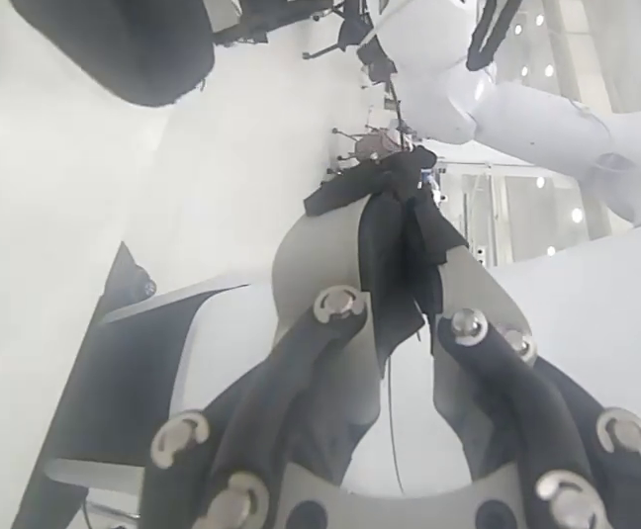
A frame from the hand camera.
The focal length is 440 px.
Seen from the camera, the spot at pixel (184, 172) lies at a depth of 74 in.
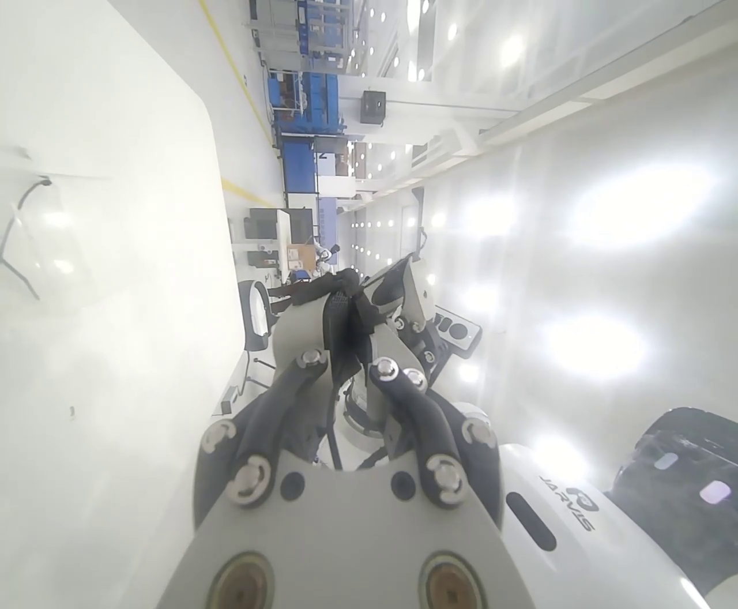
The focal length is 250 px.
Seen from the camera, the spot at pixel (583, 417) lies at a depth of 131 in.
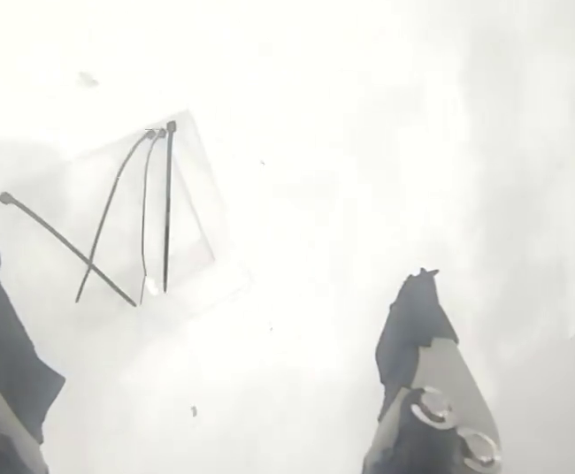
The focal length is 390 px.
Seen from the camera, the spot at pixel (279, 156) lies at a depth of 10 in.
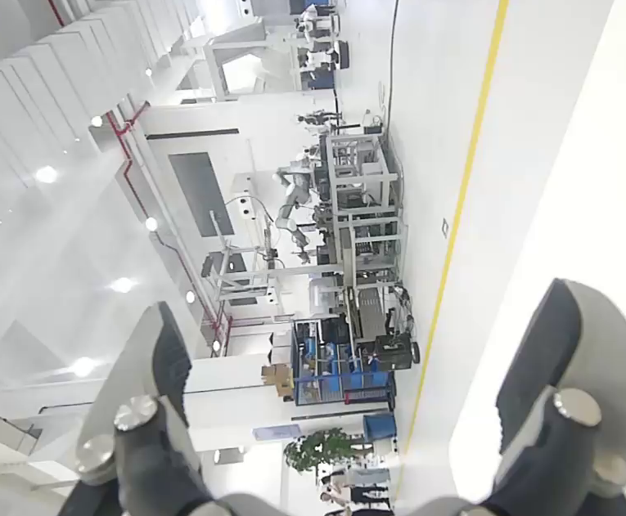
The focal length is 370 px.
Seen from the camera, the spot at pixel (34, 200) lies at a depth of 179 in.
